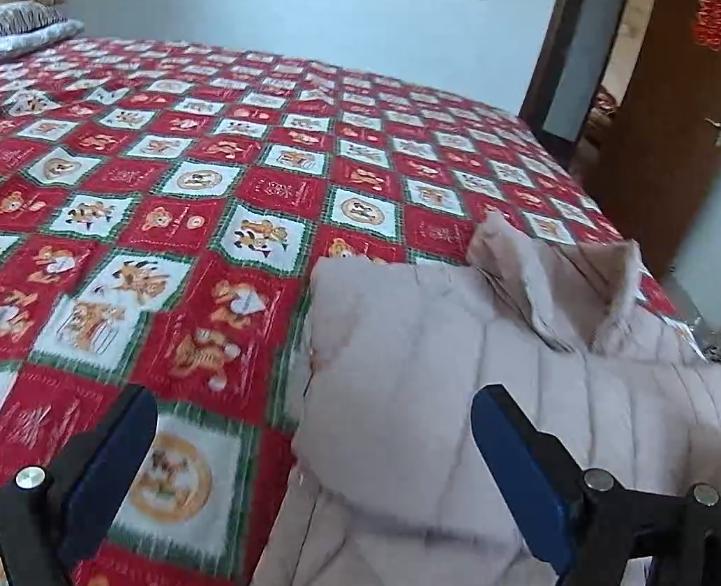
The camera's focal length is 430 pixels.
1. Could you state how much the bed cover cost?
The price of the bed cover cannot be determined from the photo.
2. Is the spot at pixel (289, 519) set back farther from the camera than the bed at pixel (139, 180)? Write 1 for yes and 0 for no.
0
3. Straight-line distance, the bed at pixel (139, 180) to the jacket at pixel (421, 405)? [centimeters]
39.9cm.
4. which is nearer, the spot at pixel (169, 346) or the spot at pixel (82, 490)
The spot at pixel (82, 490).
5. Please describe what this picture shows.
The picture shows a pale quilted garment lying on a bed with a red, white and green patchwork-patterned cover, with two dark gripper fingers in the foreground and a brown door in the background.
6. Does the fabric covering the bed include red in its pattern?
Yes, the fabric covering the bed includes red in its pattern.
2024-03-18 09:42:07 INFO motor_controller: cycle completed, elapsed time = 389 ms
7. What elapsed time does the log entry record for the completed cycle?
The log entry records an elapsed time of 389 ms.
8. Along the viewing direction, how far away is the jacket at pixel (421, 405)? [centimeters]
27.9cm.
